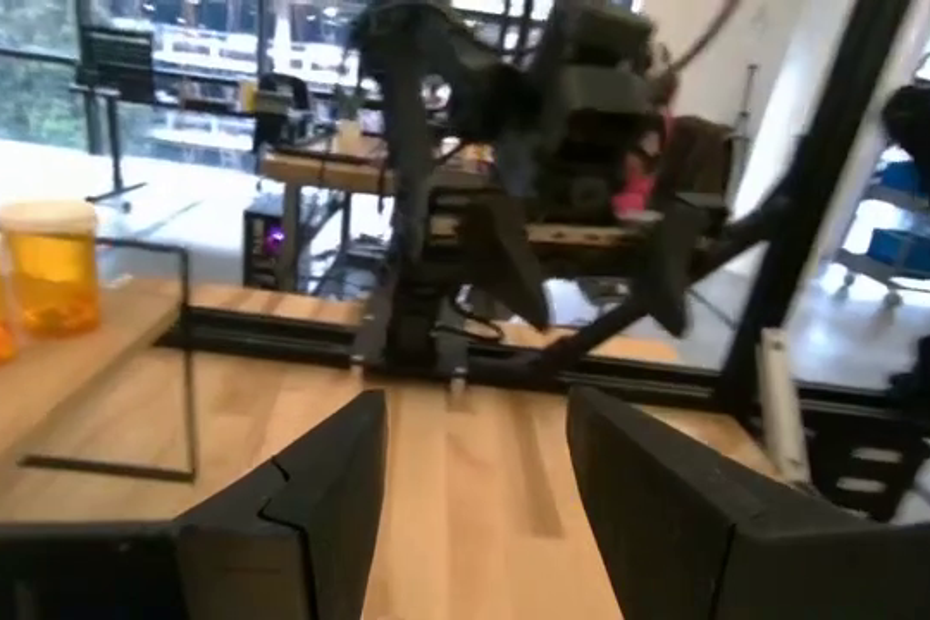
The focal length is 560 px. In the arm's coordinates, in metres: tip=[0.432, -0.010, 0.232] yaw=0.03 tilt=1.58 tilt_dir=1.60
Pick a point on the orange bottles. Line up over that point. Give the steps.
Orange bottles: at (49, 267)
Where the gripper would land: below the picture
Offset right in the picture ≈ -0.193 m
Offset up in the picture ≈ 0.171 m
Picture right, in the arm's axes = (cos(yaw), sin(yaw)) = (cos(0.03), sin(0.03)) = (1.000, 0.030)
Picture up, in the arm's axes = (-sin(yaw), cos(yaw)) = (-0.030, 1.000)
Move = offset right × picture right + offset up × picture up = -0.193 × (1.000, 0.030) + 0.171 × (-0.030, 1.000) = (-0.198, 0.165) m
Goal = tip + move = (0.432, -0.010) + (-0.198, 0.165) = (0.234, 0.155) m
Length of the move = √((-0.198)² + 0.165²) = 0.258 m
Lined up before moving (within 0.02 m)? 0.258 ≥ 0.02, so no
